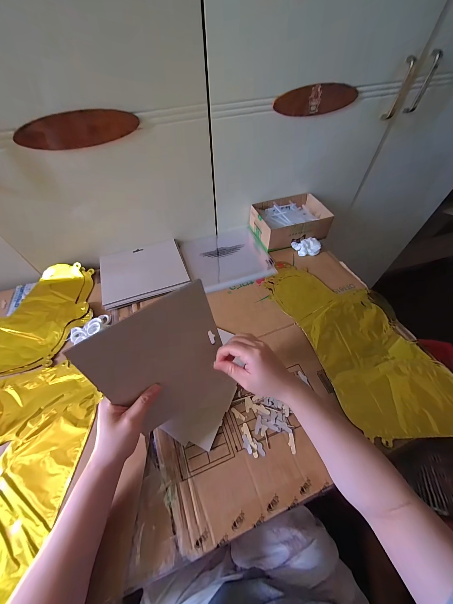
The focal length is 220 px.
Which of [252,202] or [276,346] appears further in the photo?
[252,202]

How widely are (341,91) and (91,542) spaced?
863 millimetres

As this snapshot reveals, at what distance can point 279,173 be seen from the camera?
0.652 metres

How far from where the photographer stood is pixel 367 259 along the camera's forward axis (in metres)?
1.321

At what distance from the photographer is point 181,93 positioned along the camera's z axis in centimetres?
59.9

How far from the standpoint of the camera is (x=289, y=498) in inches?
12.51

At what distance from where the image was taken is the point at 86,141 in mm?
403

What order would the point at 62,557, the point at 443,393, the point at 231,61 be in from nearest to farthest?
the point at 62,557 < the point at 443,393 < the point at 231,61

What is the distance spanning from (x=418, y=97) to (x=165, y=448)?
0.912 m

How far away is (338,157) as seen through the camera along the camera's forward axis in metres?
0.638

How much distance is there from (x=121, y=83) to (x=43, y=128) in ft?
0.976

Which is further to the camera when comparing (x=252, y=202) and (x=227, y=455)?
(x=252, y=202)

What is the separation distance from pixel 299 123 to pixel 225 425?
0.716m

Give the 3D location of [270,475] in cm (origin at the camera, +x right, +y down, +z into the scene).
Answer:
(6.5, 25.6, 33.2)

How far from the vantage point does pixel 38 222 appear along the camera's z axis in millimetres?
477

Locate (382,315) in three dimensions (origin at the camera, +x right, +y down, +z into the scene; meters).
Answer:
(0.330, 0.030, 0.475)

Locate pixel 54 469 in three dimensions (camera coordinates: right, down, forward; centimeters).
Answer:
(-26.0, 25.3, 33.8)

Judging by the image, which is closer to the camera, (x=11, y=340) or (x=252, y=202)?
(x=11, y=340)

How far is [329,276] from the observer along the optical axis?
0.548m

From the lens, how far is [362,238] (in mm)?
1281

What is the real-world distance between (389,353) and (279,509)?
1.077 ft

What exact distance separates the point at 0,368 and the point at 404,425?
72.8cm

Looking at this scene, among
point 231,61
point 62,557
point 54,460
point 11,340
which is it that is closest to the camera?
point 62,557
